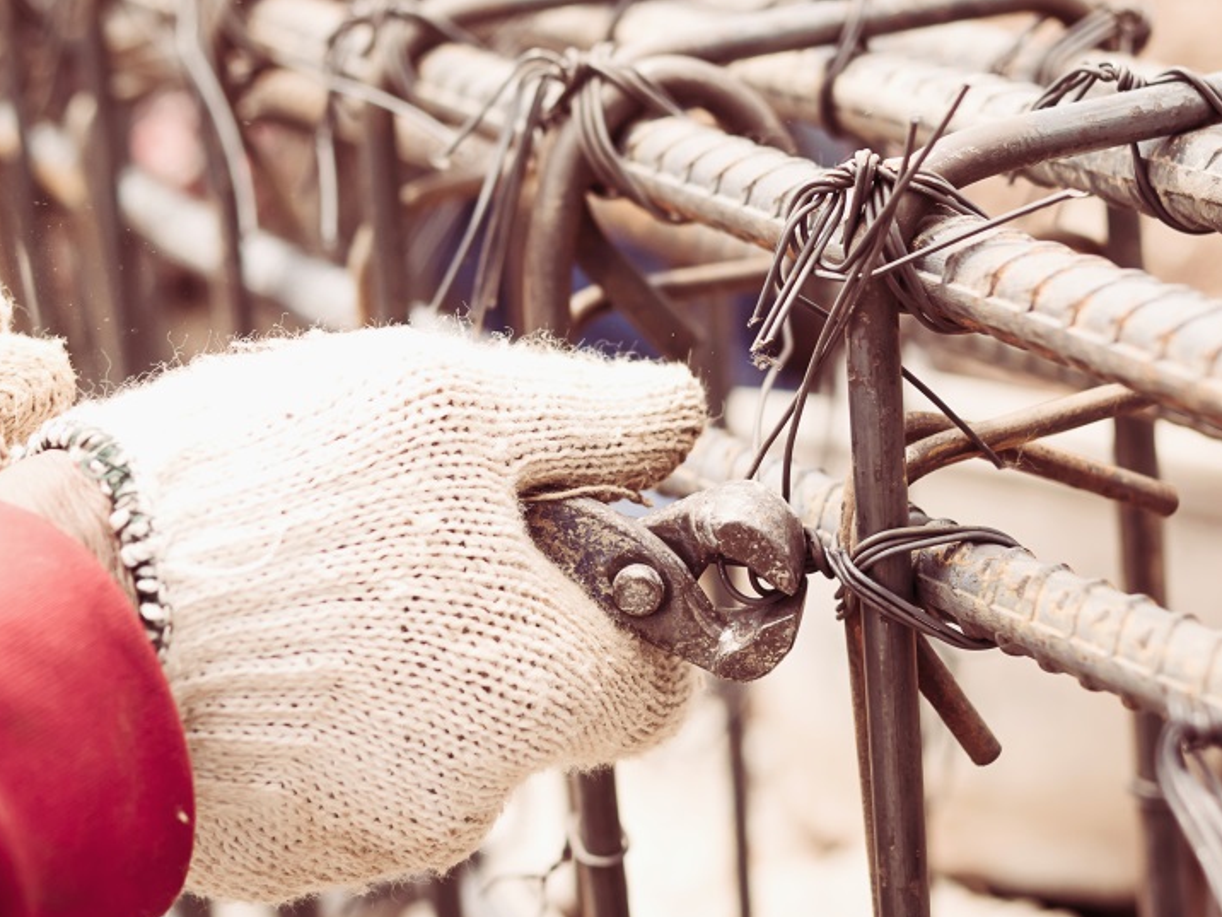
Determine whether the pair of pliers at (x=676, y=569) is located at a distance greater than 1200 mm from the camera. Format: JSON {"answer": false}
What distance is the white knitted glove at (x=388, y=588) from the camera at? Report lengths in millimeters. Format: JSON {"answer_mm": 522}
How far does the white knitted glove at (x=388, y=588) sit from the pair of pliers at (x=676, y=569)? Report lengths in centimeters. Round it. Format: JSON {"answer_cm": 5}
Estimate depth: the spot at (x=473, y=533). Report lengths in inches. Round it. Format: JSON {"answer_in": 21}
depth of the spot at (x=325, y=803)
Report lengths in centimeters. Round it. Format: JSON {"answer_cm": 53}
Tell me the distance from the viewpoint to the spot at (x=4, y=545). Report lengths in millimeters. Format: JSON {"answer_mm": 505}
